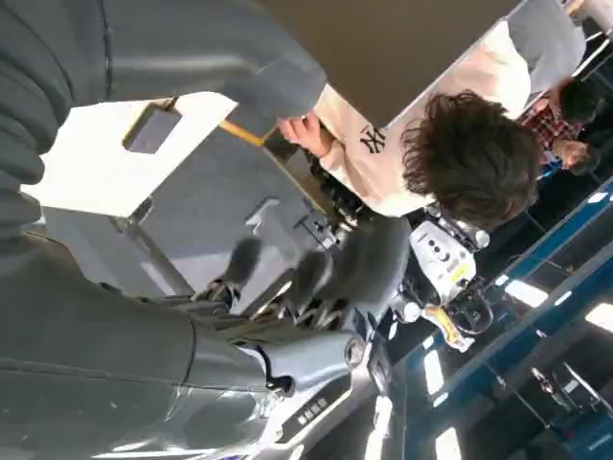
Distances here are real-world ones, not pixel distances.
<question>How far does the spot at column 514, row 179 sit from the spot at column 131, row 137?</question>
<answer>approx. 2.0 ft</answer>
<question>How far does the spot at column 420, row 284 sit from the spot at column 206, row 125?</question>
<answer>approx. 5.5 ft</answer>
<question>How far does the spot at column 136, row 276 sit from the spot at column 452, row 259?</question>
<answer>approx. 4.7 ft</answer>
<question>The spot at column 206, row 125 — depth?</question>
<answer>approx. 2.0 ft</answer>
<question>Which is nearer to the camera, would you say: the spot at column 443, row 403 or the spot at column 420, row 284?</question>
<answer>the spot at column 420, row 284</answer>
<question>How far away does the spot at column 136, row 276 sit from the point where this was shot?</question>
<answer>approx. 5.1 ft</answer>
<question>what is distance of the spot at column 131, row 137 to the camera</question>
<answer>approx. 1.7 ft</answer>
